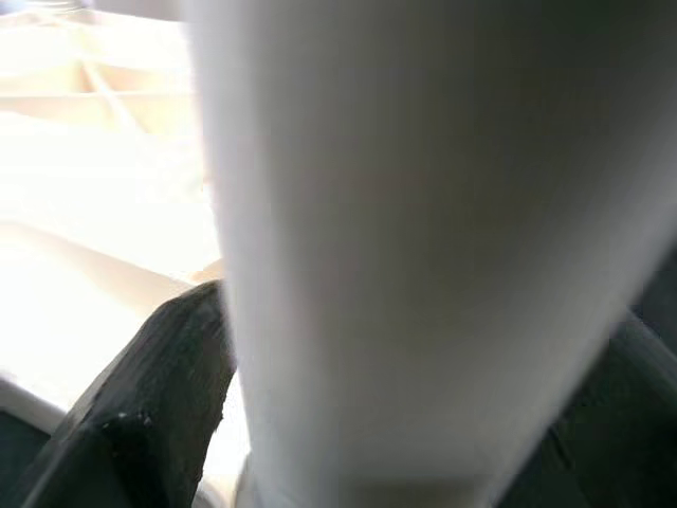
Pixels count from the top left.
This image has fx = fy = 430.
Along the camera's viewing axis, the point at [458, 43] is 5 cm out.
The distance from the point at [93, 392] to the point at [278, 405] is 3 cm.
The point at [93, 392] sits 6 cm from the camera.
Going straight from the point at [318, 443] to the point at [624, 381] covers 5 cm.
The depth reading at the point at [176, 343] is 7 cm.
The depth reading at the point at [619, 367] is 6 cm.
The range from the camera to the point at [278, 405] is 7 cm.
